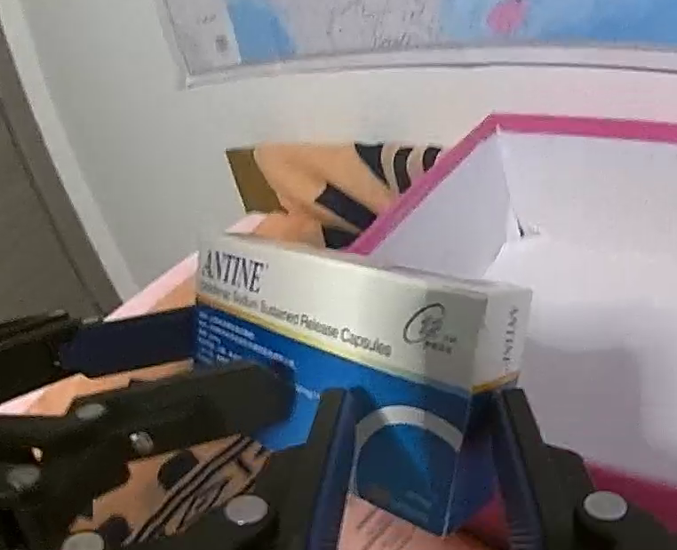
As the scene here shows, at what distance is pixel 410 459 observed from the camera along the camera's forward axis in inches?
4.69

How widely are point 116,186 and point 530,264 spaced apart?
1031mm

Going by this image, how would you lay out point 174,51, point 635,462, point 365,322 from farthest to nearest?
point 174,51 → point 635,462 → point 365,322

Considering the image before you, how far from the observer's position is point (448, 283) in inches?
4.62

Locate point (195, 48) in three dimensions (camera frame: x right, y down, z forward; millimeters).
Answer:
(-197, -295, 664)

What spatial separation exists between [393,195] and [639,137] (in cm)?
23.1

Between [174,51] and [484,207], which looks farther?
[174,51]

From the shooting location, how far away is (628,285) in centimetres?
32.7

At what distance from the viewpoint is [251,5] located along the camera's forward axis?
0.545 metres

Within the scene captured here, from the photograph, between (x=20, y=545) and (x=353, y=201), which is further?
(x=353, y=201)

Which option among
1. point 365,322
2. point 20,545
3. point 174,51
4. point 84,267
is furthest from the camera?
point 84,267

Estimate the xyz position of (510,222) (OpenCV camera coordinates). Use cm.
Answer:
(13.0, -4.0, 40.1)

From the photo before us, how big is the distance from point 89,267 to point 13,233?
0.250m

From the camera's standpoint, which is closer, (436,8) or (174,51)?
(436,8)

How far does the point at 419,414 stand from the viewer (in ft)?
0.387

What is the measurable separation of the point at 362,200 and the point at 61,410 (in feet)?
1.078

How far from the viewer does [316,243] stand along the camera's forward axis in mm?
516

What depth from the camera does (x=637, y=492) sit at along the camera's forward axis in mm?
131

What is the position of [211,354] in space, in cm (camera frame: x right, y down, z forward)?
(-4.1, 2.5, 17.2)

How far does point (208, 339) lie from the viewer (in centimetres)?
17.3

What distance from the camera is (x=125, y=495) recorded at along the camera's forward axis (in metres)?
0.320

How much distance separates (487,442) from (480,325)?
29mm

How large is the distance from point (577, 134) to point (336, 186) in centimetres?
26.2
